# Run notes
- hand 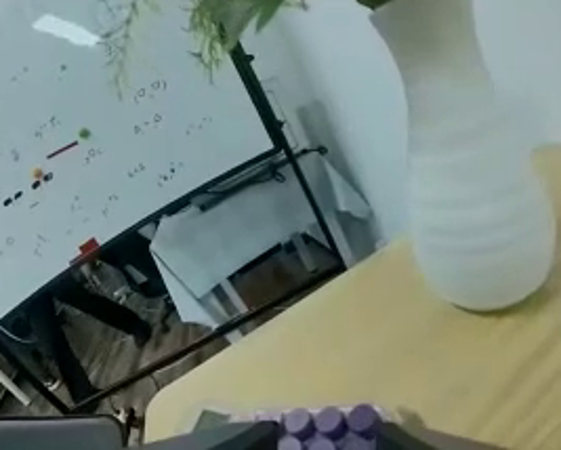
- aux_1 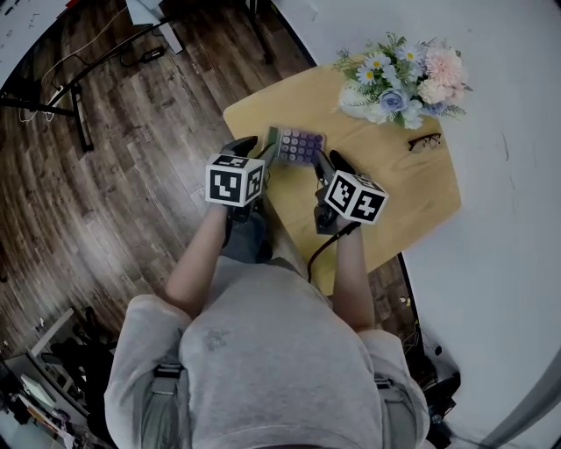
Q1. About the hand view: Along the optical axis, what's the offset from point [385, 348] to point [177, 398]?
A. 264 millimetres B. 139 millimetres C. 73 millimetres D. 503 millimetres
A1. C. 73 millimetres

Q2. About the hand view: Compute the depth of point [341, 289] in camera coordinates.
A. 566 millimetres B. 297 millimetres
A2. B. 297 millimetres

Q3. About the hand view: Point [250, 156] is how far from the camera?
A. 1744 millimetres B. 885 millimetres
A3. B. 885 millimetres

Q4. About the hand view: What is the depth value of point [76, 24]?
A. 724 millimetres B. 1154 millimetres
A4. A. 724 millimetres

